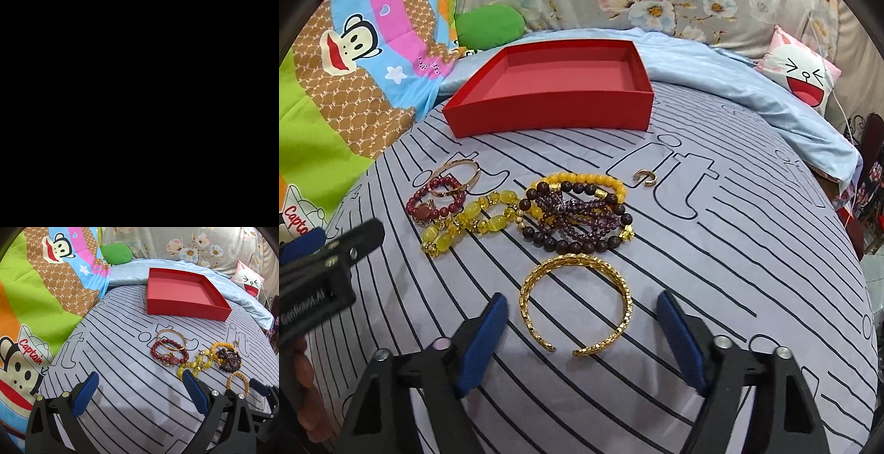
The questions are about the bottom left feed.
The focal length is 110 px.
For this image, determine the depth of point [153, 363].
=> 16.9 centimeters
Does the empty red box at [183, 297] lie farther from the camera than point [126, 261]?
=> no
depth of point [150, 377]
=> 15.3 centimeters
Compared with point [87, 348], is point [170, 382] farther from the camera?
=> no
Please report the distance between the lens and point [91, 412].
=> 11.4 centimeters
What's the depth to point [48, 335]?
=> 20.3 centimeters
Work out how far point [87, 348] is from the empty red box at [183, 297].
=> 31.2 centimeters
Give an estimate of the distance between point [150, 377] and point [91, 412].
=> 10.3 centimeters
